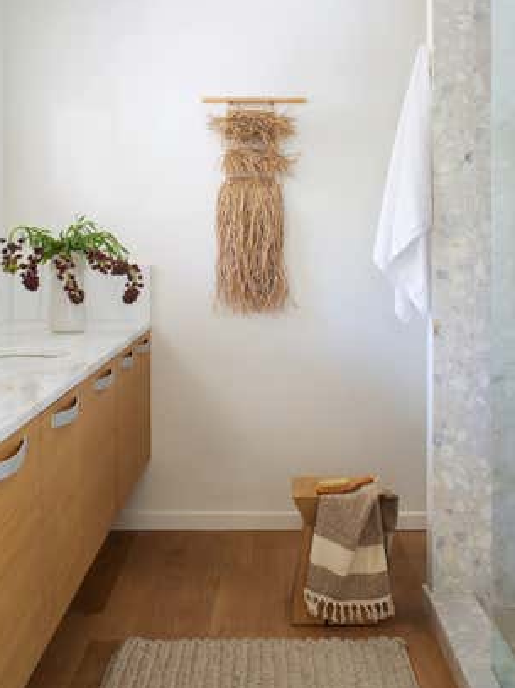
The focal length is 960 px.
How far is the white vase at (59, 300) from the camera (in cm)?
352.3
